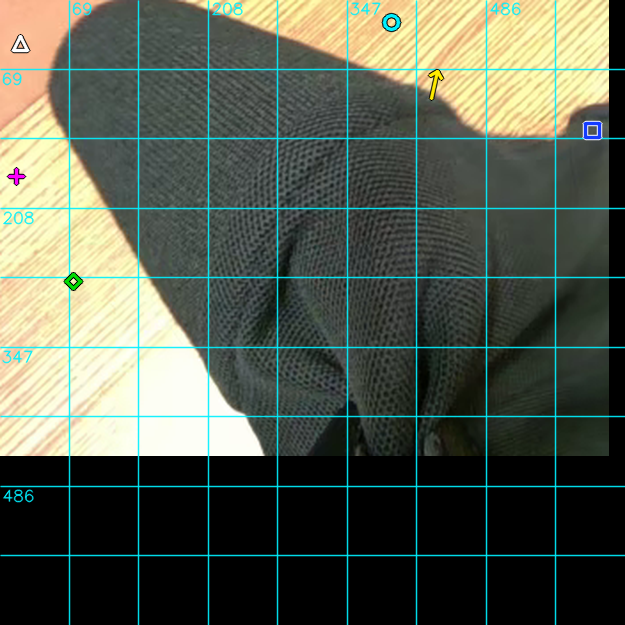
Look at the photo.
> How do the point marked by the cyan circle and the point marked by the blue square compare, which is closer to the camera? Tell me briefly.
Should be the point marked by the blue square.
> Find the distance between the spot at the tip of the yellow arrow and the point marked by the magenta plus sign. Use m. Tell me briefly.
Roughly 0.247 m in a straight line.
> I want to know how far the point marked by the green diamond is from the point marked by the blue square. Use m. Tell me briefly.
It's about 0.279 m.
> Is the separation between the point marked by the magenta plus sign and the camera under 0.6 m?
Yes.
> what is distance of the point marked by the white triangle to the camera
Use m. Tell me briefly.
It's 0.344 m away.
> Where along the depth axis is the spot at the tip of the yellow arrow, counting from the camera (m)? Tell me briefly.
Close to 0.313 m.
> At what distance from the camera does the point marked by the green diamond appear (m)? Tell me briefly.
0.324 m from the camera.
